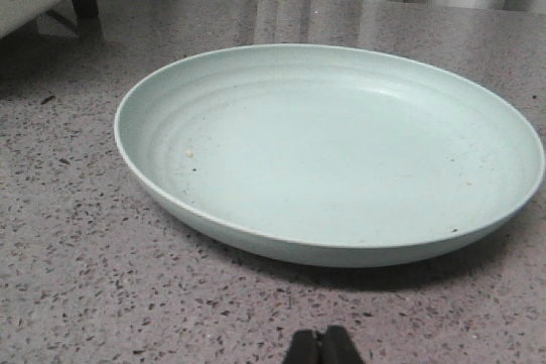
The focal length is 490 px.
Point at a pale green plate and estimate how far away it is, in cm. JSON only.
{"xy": [318, 155], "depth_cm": 26.2}
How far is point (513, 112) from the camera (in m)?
0.265
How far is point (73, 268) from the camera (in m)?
0.188
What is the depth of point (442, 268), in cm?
20.4
